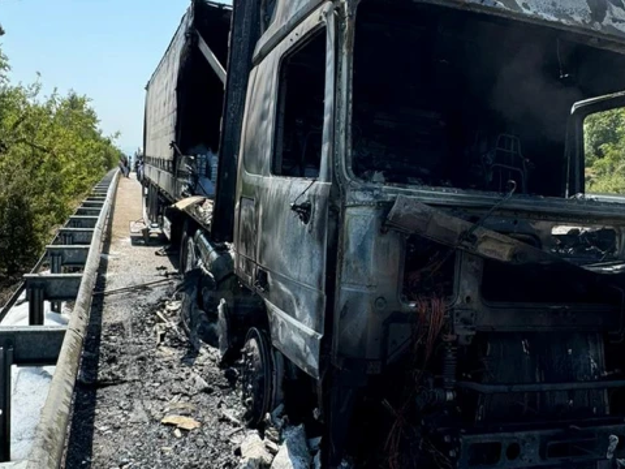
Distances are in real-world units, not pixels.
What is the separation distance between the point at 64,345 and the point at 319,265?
156 centimetres

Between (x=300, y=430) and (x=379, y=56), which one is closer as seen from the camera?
(x=300, y=430)

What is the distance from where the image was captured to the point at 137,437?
367 centimetres

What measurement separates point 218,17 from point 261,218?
3.47 m

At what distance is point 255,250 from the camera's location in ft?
12.2

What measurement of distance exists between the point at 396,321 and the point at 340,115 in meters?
0.96

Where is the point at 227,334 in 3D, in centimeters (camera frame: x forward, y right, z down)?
(430, -63, 73)

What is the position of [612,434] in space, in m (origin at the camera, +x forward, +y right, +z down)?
(2.84, 1.42, 0.95)

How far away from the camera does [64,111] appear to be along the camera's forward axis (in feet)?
88.4

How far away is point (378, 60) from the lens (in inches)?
180

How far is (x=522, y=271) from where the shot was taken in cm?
345

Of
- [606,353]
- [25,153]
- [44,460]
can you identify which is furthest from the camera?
[25,153]

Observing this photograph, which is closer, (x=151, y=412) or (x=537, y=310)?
(x=537, y=310)

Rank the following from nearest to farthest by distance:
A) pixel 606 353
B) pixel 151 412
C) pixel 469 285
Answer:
pixel 469 285, pixel 606 353, pixel 151 412

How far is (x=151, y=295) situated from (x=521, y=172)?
4.84m

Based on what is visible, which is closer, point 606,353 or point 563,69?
point 606,353

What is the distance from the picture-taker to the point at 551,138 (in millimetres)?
4609

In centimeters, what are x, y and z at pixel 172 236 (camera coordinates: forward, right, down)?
(924, -223, 3)

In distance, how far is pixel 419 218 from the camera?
7.94ft

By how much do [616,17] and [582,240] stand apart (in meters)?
1.17

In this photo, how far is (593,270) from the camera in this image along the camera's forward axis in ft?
8.66

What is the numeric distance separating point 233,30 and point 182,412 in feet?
9.53

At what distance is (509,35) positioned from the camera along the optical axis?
12.9ft
